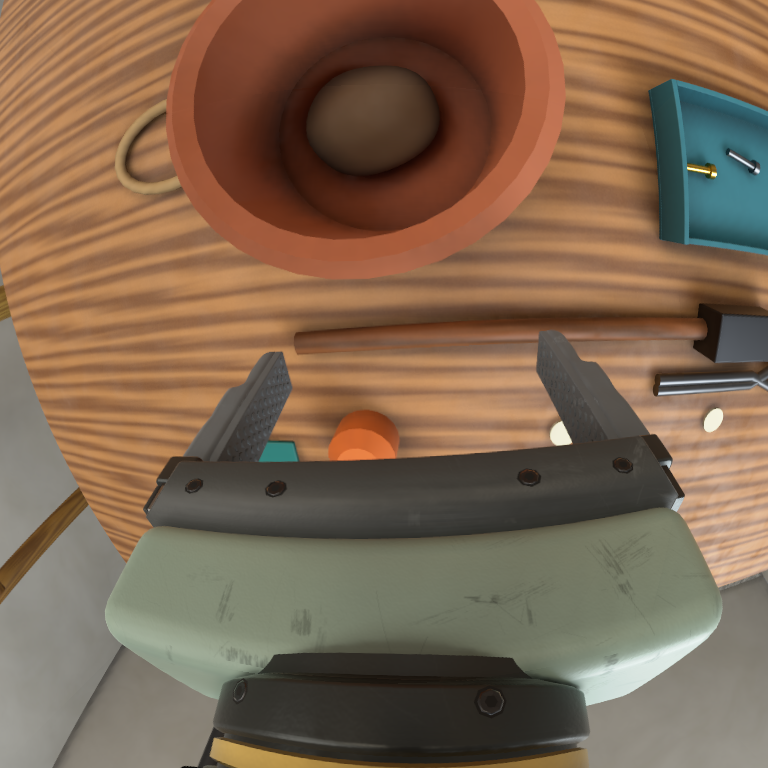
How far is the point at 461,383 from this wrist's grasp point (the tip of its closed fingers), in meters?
0.167

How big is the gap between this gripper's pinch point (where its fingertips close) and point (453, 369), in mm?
160

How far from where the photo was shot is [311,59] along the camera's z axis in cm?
20.0

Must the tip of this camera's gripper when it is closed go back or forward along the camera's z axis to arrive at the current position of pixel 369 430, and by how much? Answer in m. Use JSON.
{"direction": "forward", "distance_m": 0.150}

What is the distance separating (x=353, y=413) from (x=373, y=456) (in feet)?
0.168

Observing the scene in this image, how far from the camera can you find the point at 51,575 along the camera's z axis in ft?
4.019

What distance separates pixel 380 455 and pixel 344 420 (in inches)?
2.01

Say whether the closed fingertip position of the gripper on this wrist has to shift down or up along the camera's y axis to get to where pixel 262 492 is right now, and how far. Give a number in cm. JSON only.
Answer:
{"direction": "down", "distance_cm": 3.3}

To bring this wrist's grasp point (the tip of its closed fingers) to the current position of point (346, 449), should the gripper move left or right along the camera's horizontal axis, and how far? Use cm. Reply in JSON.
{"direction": "left", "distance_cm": 4.2}

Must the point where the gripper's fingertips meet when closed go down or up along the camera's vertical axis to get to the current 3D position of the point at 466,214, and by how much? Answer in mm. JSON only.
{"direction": "up", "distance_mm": 59}

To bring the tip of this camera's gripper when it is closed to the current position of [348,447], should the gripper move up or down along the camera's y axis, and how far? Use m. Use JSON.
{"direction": "down", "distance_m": 0.063}

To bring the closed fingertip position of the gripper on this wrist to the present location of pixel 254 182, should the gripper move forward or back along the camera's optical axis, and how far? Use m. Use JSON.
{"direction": "forward", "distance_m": 0.027}

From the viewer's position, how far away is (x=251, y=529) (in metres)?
0.065

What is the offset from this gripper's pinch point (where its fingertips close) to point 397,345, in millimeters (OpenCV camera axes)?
(-1, -20, 132)

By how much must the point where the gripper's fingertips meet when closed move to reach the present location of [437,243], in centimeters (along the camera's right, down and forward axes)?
(1.0, -4.7, -1.5)

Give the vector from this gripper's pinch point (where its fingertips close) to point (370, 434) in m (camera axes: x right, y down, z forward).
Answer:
(-0.023, 0.052, 0.149)

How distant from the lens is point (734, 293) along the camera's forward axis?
9.55 inches

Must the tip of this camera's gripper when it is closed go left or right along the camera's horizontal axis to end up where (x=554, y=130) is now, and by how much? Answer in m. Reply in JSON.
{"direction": "right", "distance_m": 0.059}

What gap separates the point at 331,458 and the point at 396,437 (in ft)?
0.199

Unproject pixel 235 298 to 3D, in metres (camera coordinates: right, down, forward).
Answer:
(-0.132, -0.076, 0.315)
